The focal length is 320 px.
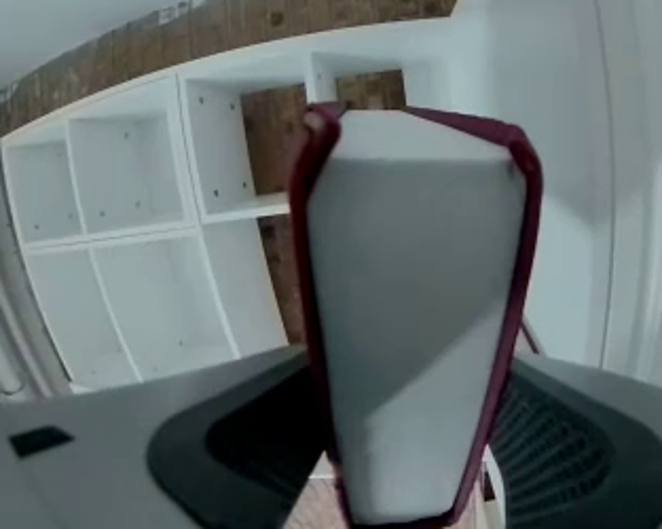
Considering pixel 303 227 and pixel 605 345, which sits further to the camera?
pixel 605 345

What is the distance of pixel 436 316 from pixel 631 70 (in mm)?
190

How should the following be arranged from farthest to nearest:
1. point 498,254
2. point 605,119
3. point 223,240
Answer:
point 223,240
point 605,119
point 498,254

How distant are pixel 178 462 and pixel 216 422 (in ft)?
0.034

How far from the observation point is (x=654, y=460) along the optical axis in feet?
0.104

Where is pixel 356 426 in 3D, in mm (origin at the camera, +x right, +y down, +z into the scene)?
(5, 43, 83)

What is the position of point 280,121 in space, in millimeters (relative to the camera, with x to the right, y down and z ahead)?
(-143, -359, 785)

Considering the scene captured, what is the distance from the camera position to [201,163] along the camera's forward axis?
63.4cm

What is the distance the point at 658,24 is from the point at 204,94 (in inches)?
28.94

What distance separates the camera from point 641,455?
0.032 meters

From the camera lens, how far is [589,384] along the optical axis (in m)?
0.054

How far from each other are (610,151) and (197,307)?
103.9 centimetres

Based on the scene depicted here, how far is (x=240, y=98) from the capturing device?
2.549 feet

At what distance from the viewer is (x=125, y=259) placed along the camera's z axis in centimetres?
83.2

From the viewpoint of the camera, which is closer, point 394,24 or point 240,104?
point 394,24

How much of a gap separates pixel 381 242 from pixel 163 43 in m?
1.138

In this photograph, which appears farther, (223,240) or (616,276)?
(223,240)

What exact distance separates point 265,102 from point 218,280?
1.477ft

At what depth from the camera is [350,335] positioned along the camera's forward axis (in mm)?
66

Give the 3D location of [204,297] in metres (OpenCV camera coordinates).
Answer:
(-0.371, 0.100, 0.963)

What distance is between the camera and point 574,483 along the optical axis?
0.048m

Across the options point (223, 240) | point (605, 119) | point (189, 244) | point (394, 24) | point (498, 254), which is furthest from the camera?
point (189, 244)

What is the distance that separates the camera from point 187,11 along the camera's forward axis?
766mm
